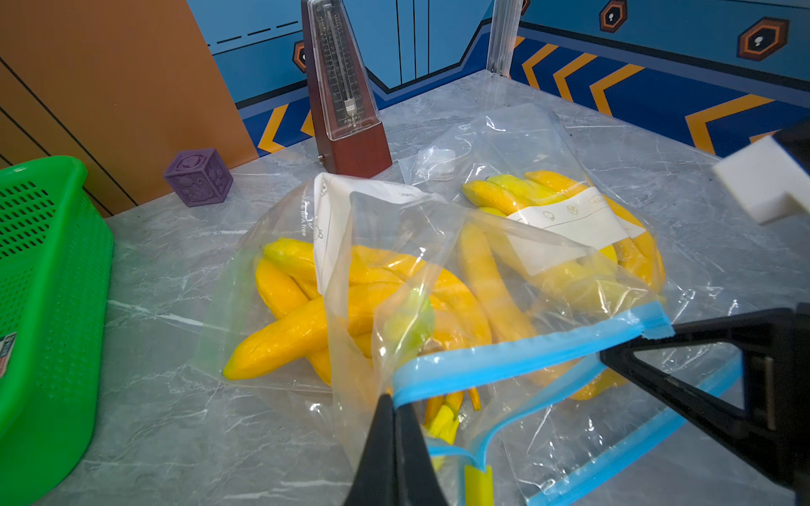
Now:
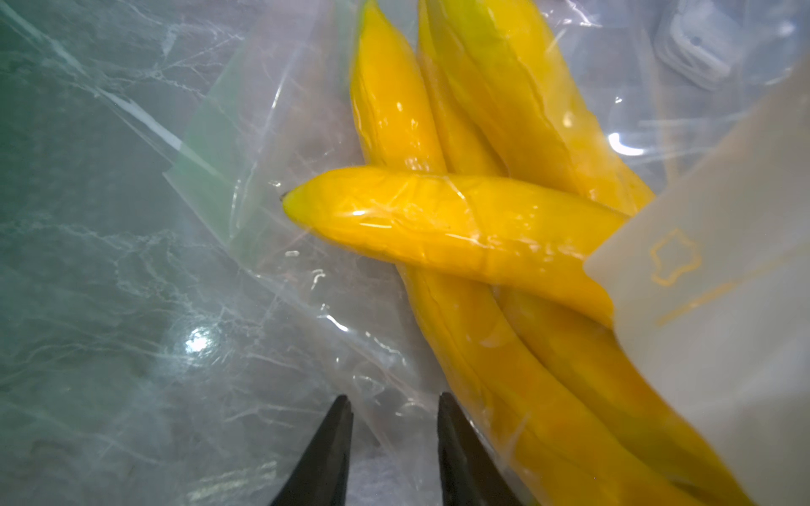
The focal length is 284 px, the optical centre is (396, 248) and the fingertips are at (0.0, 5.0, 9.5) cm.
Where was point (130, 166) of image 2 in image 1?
[171, 341]
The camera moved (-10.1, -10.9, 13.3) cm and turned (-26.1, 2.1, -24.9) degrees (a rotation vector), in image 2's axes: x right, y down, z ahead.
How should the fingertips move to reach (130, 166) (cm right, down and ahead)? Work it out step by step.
Match in image 1: (171, 341)
Lens distortion: small, but non-square pixels can throw off triangulation
Depth by eye ≈ 13.4 cm
Right of the camera ≈ -12.6 cm
Down from the camera ≈ -3.6 cm
Offset = (right, down, depth) - fingertips = (-12.6, -3.6, 13.4) - (0.0, 5.0, 9.5) = (-12.6, -8.6, 3.9) cm
Would the fingertips close on that exact spot? no
